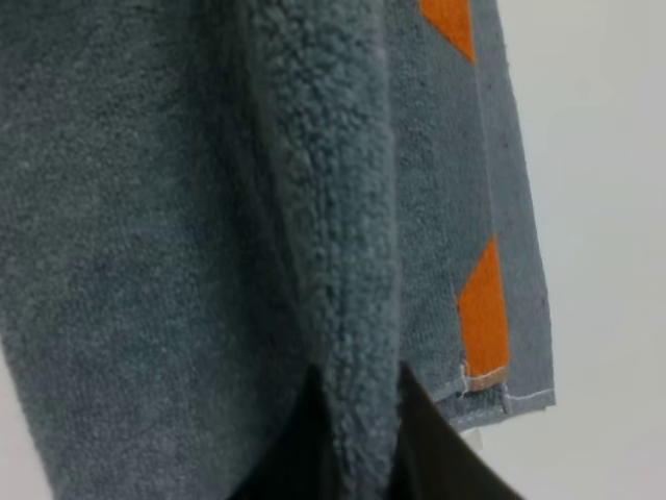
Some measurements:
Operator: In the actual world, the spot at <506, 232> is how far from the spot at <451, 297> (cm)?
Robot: 3.2
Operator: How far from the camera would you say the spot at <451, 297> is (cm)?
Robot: 21.3
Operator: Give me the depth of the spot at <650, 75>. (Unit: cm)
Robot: 24.1
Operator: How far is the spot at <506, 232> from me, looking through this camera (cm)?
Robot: 22.3
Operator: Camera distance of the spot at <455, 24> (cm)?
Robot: 20.8
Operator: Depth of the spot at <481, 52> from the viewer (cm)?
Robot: 21.3
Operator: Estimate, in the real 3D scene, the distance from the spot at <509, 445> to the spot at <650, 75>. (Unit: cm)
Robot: 14.8
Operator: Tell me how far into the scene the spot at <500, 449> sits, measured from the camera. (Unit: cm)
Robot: 23.1
